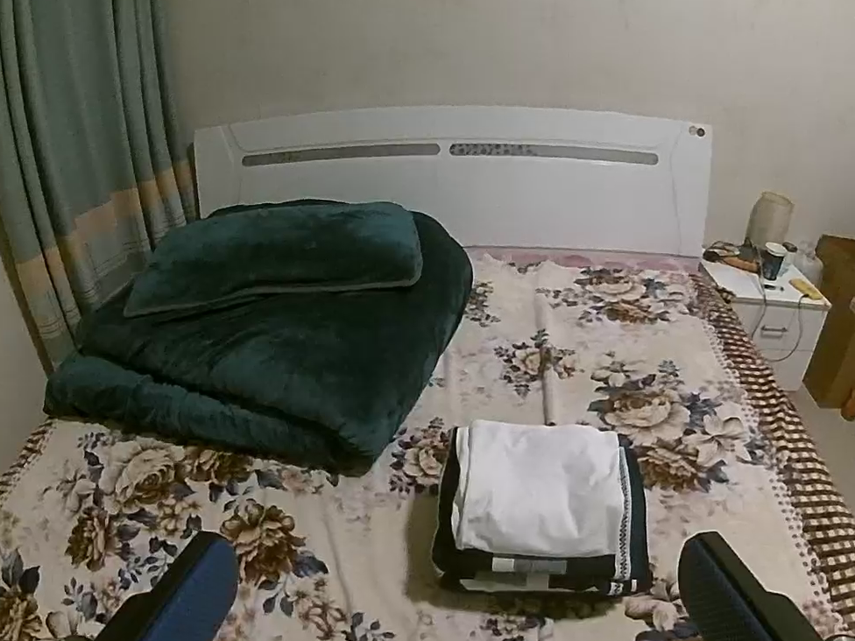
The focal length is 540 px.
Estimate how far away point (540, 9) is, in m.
1.37
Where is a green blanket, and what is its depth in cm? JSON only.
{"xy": [302, 378], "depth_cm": 94.6}
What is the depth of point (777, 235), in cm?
167.3
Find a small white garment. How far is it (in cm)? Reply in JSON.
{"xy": [536, 489], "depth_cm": 70.0}
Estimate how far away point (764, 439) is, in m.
0.98
